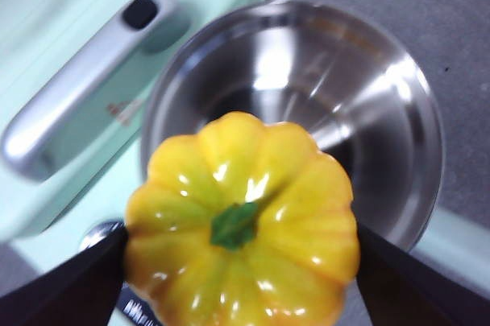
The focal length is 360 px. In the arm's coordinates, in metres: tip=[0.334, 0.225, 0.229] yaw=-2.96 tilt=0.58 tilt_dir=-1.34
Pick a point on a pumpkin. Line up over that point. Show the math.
Pumpkin: pixel (245, 237)
Where the gripper would land: (241, 238)
Gap right in the picture ≈ 0.001 m
Gap up in the picture ≈ 0.001 m
Picture right, in the arm's axes = (cos(yaw), sin(yaw)) = (cos(-2.96), sin(-2.96)) = (-0.984, -0.181)
Picture up, in the arm's axes = (-sin(yaw), cos(yaw)) = (0.181, -0.984)
Move = gap right × picture right + gap up × picture up = 0.001 × (-0.984, -0.181) + 0.001 × (0.181, -0.984) = (-0.001, -0.001) m
Goal = tip + move = (0.334, 0.225) + (-0.001, -0.001) = (0.333, 0.224) m
Length of the move = √((-0.001)² + (-0.001)²) = 0.001 m
Lined up before the move (within 0.02 m)? 0.001 < 0.02, so yes
